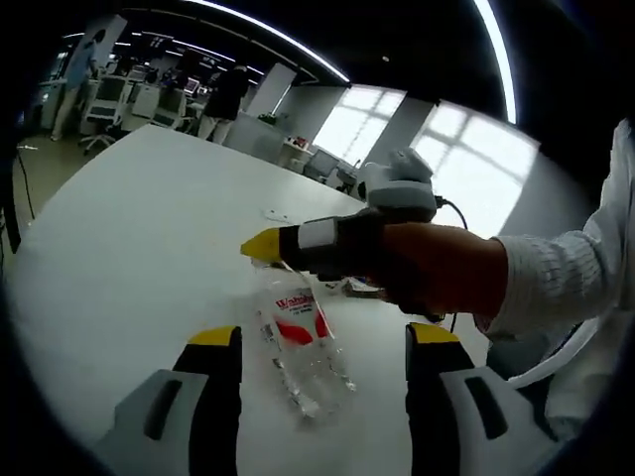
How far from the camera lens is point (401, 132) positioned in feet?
9.27

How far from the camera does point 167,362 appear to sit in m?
0.11

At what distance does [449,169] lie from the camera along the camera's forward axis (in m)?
2.29

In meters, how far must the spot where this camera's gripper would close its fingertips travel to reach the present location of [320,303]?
0.18

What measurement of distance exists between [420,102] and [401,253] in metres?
3.60

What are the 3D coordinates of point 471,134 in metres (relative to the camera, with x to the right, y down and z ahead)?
(2.003, -1.381, 2.057)

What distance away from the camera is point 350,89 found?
3932 millimetres

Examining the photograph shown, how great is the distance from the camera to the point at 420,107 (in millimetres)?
2604

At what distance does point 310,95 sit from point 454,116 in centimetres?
428.5

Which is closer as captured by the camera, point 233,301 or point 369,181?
point 369,181

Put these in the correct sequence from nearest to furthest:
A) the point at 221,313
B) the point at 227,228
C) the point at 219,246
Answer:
1. the point at 221,313
2. the point at 219,246
3. the point at 227,228

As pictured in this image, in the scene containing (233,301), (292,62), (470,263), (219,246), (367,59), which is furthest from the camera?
(292,62)

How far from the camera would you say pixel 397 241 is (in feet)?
0.48

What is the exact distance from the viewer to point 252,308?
0.737 ft

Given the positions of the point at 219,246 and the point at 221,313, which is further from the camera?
the point at 219,246

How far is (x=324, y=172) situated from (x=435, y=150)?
1695 millimetres

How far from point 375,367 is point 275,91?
6251 millimetres

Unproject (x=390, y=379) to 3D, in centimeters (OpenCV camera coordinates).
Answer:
(9.0, 19.4, 22.5)

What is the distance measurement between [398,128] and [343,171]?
1.16 meters

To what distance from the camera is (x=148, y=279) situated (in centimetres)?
16.2

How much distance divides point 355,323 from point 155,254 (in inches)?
11.75

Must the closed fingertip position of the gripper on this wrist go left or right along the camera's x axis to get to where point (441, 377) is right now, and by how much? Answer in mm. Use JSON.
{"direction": "right", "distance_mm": 47}

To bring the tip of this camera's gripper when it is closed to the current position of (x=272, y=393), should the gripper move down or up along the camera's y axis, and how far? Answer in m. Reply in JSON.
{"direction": "down", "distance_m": 0.092}

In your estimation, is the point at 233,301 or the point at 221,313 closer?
the point at 221,313

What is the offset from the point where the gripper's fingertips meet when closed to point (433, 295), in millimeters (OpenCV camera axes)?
(86, -6, 16)

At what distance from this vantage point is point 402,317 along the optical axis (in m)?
0.39

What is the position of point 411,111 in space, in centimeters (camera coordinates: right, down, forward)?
(140.1, -200.2, 271.4)
